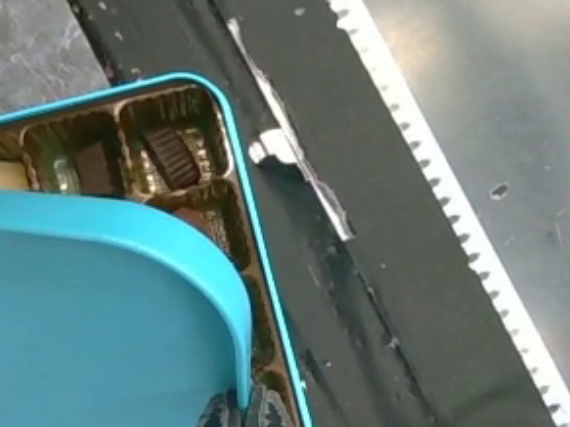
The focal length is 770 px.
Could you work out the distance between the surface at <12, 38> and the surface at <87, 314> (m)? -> About 0.303 m.
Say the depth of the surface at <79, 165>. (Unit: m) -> About 0.363 m.
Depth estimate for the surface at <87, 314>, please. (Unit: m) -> About 0.129 m.
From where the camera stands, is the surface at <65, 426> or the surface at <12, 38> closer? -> The surface at <65, 426>.
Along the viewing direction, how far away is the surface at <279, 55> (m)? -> About 0.404 m.
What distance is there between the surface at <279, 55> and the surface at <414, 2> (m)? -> About 0.076 m.
